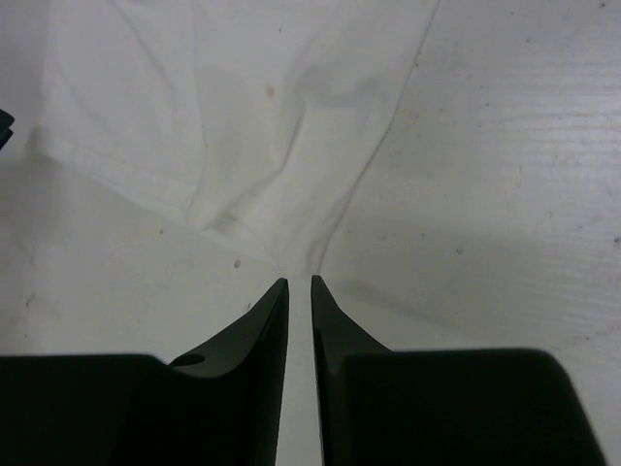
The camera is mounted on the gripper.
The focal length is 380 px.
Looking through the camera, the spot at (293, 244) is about 214mm away.
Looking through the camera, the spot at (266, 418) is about 87mm away.
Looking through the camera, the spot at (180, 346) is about 264mm away.
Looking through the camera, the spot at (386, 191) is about 186mm away.
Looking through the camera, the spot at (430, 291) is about 179mm away.
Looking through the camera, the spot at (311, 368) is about 214mm away.
